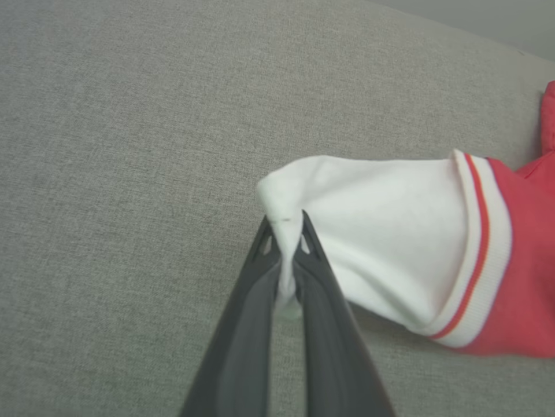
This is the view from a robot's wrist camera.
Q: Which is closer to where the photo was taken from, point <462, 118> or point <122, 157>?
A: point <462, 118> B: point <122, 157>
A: B
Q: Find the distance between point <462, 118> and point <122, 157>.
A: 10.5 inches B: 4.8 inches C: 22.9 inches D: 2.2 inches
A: A
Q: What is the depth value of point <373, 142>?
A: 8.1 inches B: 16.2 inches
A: A
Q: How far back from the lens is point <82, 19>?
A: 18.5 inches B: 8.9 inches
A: B
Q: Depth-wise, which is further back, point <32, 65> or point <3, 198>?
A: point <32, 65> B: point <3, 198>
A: A
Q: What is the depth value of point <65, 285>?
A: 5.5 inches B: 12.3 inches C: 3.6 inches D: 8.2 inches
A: A
